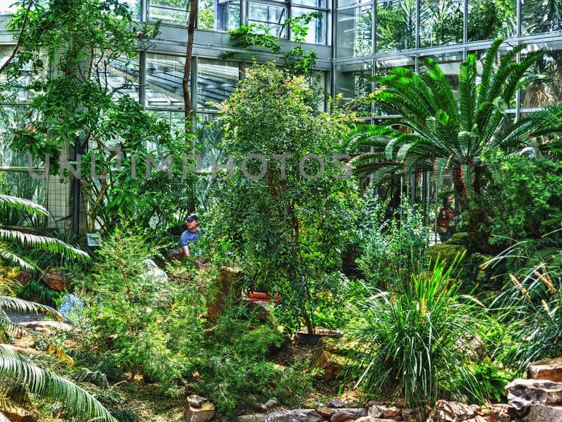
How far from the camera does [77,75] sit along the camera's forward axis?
11.5 m

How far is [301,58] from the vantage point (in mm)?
13753

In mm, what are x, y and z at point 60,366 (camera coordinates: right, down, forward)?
(-1598, 1127, 5964)

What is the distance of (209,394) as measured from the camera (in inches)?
238

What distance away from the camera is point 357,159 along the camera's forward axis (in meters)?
10.6

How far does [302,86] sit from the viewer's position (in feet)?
24.5

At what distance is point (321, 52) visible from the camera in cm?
1498

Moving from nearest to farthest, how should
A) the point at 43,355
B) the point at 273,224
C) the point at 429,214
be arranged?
the point at 43,355, the point at 273,224, the point at 429,214

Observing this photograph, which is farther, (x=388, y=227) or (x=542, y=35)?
(x=542, y=35)

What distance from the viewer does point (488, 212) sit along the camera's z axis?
9.10 metres

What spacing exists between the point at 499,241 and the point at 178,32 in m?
6.51

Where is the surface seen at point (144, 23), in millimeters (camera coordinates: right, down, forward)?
(-2056, -2822, 12284)

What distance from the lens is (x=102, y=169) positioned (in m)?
11.1

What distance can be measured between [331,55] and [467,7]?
2786 millimetres

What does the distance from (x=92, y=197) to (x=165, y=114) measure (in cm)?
238

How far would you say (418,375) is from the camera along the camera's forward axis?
20.7 ft

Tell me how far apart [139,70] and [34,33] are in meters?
2.12

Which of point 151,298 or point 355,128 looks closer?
point 151,298

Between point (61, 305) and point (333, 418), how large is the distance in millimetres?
3058

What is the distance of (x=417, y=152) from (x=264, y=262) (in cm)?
328

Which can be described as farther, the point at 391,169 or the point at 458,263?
the point at 391,169

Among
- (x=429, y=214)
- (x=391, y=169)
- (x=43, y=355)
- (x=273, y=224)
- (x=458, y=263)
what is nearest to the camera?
(x=43, y=355)

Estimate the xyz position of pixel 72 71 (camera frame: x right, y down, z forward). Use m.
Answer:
(-2.90, -1.94, 11.33)
